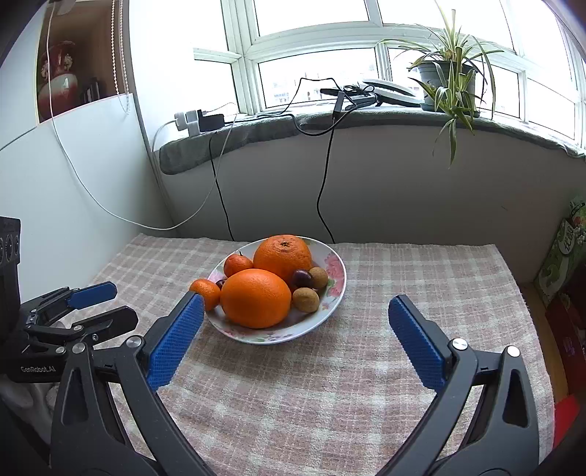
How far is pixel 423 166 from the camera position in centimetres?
36.7

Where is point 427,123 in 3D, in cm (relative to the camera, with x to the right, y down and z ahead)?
(24.1, -19.6, 32.3)

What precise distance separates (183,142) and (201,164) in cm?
8.7

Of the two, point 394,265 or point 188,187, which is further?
point 188,187

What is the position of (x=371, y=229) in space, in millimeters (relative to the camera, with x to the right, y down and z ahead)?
(163, -3, 463)

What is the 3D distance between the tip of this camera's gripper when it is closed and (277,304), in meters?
0.095

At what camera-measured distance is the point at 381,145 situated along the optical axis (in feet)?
1.223

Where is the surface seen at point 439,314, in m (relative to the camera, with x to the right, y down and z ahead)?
(0.169, 0.097, 0.211)

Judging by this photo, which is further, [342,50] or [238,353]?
[342,50]

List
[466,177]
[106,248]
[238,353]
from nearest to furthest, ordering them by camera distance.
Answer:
1. [238,353]
2. [466,177]
3. [106,248]

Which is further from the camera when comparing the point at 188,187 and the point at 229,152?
the point at 188,187

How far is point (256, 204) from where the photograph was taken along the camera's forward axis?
1.658ft

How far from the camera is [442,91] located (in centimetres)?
18.0

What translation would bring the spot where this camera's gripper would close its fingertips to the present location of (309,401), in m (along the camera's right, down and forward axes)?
(0.013, 0.118, 0.034)

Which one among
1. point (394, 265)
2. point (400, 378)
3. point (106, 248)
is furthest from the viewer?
point (106, 248)

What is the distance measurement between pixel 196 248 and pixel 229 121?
1.089 feet

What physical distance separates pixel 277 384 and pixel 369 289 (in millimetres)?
160

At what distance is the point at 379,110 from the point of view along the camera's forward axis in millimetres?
360

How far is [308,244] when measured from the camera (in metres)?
0.321

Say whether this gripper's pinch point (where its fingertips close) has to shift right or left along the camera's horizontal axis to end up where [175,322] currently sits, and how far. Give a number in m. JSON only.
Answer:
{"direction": "left", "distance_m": 0.051}

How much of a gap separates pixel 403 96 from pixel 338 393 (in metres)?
0.686

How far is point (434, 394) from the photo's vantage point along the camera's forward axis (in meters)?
0.136

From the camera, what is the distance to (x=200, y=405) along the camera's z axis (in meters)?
0.161

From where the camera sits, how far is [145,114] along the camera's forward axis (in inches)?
19.15

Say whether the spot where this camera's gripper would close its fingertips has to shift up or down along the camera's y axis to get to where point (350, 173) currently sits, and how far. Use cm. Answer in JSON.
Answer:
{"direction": "up", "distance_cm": 14.8}

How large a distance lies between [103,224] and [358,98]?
66.2cm
